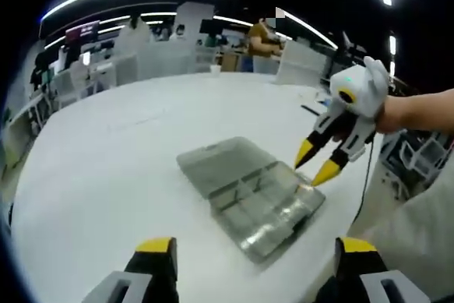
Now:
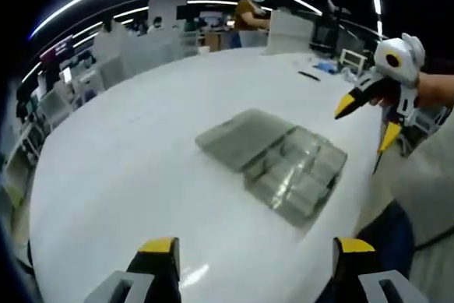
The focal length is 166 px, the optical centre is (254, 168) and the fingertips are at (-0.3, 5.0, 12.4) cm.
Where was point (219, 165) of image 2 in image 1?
[191, 188]
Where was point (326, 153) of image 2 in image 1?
[303, 194]
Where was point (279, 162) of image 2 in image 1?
[250, 196]
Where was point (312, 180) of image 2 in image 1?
[281, 219]
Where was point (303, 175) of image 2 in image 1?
[273, 212]
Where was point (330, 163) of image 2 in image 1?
[305, 204]
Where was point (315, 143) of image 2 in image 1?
[295, 182]
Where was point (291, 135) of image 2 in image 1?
[270, 169]
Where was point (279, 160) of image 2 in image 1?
[250, 194]
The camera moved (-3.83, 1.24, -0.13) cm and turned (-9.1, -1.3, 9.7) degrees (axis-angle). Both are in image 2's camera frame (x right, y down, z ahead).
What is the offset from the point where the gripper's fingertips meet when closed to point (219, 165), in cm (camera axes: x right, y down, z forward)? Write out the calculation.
Match in image 1: (191, 188)
Lens distortion: too large to triangulate
Depth ~ 29.1 cm
Right of the camera = (x - centre x) * depth / focal length = (219 - 254) * 29.1 / 166 = -6.1 cm
Down from the camera = (y - centre y) * depth / focal length = (165 - 168) * 29.1 / 166 = -0.5 cm
From the fingertips = (right, down, depth) - fingertips = (-6.1, -0.5, 29.1) - (-0.3, 5.0, 12.4) = (-5.8, -5.5, 16.7) cm
Would closing now pinch that exact spot? no
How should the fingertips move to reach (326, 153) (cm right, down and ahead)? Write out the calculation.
Match in image 1: (303, 194)
Lens distortion: too large to triangulate
Depth ~ 29.9 cm
Right of the camera ~ 14.1 cm
Down from the camera ~ -2.9 cm
From the fingertips = (right, down, depth) - fingertips = (14.1, -2.9, 29.9) - (-0.3, 5.0, 12.4) = (14.4, -7.9, 17.5) cm
Would closing now pinch that exact spot? no
